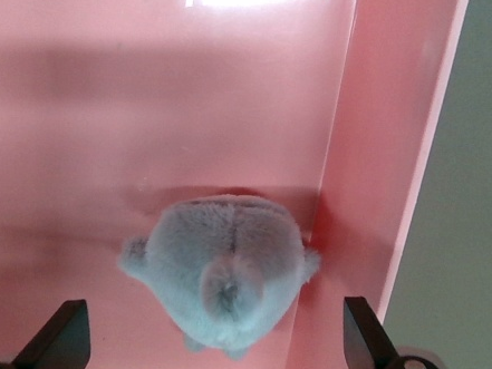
[request] Compared to the container at pixel [112, 51], is the grey plush toy down or up on screen?
[reply] Down
[request] Based on the image, is the grey plush toy more than 50 mm across? Answer yes or no.
[reply] Yes
[request] Left or right: which way does the container at pixel [112, 51] travel to reach the grey plush toy in this shot?
[reply] Right
